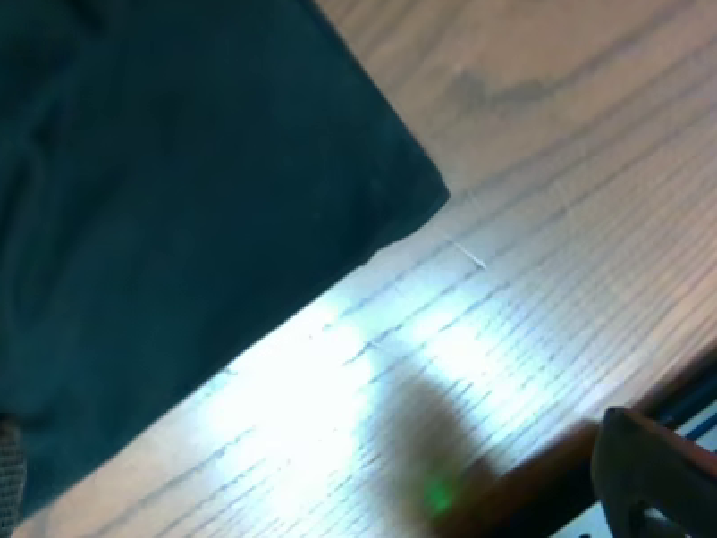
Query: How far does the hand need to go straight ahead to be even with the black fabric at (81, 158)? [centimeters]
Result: Estimated 16.2 centimeters.
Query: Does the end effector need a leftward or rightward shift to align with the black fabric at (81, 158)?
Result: Pretty sure it's left.
